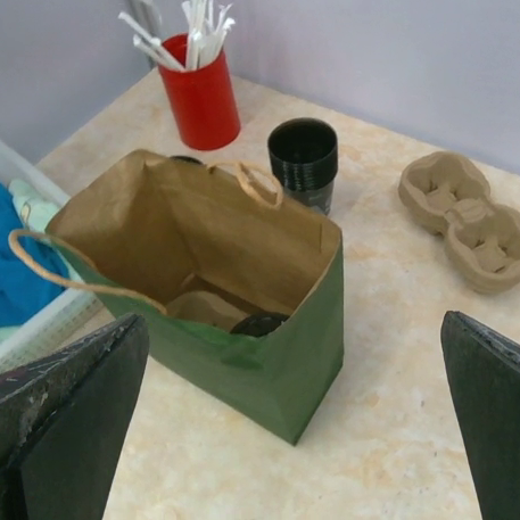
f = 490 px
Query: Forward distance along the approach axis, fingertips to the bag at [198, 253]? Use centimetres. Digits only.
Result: 28.4
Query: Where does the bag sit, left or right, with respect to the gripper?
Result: left
